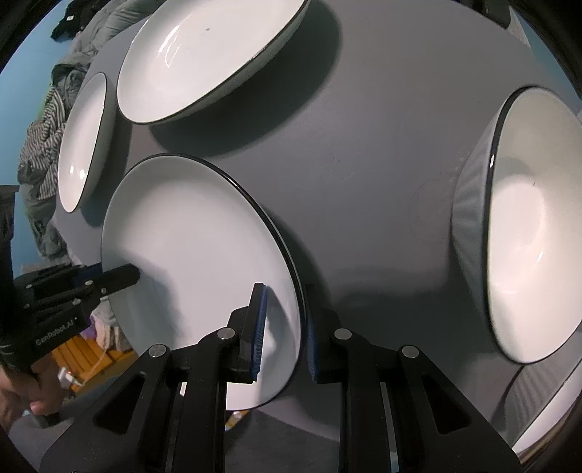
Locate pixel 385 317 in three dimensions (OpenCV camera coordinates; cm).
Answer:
(5.7, 4.4, 10.9)

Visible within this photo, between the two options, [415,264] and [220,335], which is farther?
[415,264]

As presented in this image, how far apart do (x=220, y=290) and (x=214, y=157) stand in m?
0.082

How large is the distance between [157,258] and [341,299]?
0.409 ft

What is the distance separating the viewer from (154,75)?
0.126 metres

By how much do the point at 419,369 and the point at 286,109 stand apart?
0.135 meters

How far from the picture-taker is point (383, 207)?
103mm

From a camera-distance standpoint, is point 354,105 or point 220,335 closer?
point 220,335

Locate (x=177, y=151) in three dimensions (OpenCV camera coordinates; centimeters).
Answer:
(-7.5, -6.2, 14.0)

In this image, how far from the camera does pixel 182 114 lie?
0.358 ft

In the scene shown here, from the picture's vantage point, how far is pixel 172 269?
0.139m

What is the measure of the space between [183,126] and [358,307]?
0.165m

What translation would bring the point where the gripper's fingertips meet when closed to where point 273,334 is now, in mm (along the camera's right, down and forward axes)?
(-6, 15, -18)

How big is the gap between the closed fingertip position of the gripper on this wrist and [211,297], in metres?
0.045

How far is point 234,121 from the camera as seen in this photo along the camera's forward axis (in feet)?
0.404

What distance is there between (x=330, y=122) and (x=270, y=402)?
0.198 metres

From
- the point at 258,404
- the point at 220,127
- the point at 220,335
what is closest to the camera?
the point at 220,335

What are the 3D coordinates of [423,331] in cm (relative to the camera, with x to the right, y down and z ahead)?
(8.1, 5.4, 10.2)

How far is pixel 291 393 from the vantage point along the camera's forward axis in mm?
135

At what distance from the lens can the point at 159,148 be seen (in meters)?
0.146

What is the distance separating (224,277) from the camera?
0.406 feet

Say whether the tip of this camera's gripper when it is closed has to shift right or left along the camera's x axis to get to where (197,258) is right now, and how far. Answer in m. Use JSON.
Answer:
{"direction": "left", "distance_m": 0.053}

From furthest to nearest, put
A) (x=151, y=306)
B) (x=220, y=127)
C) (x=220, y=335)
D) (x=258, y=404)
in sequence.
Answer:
(x=151, y=306) → (x=220, y=127) → (x=258, y=404) → (x=220, y=335)

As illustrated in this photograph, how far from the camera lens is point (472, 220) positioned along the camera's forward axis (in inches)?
3.41

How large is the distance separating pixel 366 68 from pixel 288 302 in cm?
13.4

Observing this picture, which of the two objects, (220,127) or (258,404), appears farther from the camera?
(220,127)

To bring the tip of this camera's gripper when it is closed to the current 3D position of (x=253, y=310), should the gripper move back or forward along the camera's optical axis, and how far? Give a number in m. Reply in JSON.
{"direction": "back", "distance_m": 0.044}
